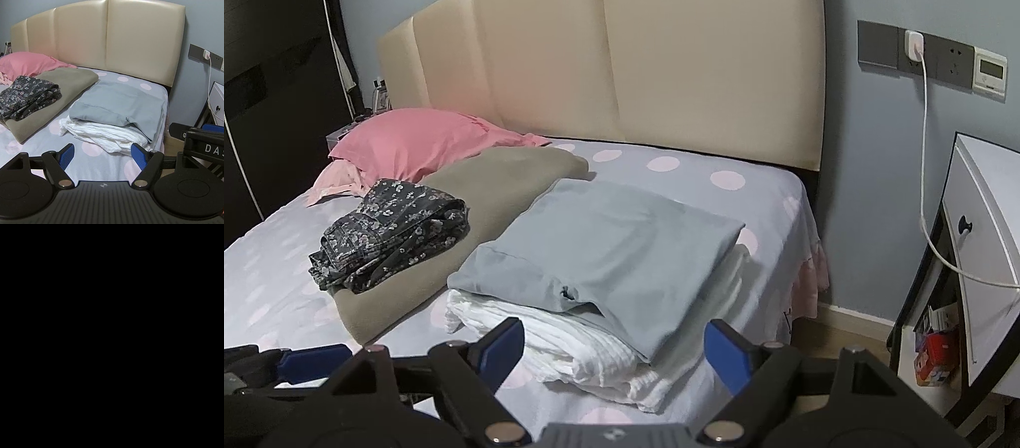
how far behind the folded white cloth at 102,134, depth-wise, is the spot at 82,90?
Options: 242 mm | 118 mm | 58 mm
242 mm
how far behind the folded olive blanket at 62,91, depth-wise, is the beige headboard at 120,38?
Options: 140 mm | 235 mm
235 mm
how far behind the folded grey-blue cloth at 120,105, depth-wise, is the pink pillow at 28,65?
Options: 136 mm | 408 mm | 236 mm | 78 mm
236 mm
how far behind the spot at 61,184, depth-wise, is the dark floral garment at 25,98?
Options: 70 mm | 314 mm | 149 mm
314 mm
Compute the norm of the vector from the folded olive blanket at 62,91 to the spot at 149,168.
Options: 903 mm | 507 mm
507 mm
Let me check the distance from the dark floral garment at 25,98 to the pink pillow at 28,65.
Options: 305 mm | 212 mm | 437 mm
437 mm
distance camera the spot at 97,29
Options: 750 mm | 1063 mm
750 mm
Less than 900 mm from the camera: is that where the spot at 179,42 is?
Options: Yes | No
Yes
